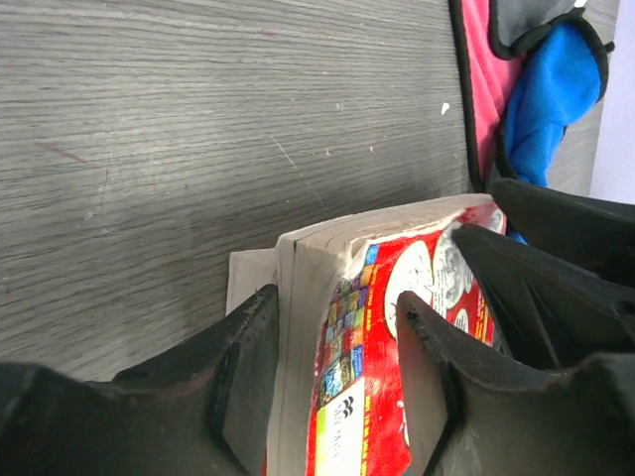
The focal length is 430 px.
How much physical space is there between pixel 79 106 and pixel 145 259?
0.169 ft

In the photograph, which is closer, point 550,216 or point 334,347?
point 334,347

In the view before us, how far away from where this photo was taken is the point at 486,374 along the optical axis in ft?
0.221

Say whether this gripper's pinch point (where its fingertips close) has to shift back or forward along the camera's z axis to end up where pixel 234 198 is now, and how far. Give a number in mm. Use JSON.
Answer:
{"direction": "forward", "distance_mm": 23}

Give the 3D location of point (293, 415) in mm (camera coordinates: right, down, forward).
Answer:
(-7, 56, 134)

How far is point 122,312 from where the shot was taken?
0.148 meters

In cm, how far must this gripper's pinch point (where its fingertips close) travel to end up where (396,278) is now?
2.9

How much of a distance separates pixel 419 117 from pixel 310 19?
0.102 m

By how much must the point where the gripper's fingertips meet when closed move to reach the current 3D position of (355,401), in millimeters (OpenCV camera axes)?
(7, 39, 2)

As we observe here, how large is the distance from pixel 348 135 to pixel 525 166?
0.554ft

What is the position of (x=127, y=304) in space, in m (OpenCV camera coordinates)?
(-0.064, 0.023, 0.148)

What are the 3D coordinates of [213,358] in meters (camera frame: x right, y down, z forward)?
(-0.019, 0.023, 0.082)

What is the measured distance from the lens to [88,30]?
0.410ft

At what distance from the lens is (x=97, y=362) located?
0.475ft

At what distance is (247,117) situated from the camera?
6.66 inches

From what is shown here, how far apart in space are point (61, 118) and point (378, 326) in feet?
0.395

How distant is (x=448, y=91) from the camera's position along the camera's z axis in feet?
0.916

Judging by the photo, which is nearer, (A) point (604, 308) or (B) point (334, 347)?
(B) point (334, 347)

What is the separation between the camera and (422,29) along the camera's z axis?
24.3 cm

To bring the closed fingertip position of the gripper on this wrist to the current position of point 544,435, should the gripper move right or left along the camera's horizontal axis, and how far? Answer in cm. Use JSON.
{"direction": "right", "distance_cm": 1.7}

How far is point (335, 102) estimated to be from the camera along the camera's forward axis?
0.666 ft

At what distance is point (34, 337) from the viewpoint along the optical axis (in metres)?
0.130

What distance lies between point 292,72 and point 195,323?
0.110m

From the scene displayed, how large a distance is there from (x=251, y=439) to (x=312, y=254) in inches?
2.07

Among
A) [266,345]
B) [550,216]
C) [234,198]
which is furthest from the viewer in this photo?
[550,216]

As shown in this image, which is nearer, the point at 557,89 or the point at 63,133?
the point at 63,133

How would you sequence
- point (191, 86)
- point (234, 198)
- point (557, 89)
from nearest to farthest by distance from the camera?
point (191, 86)
point (234, 198)
point (557, 89)
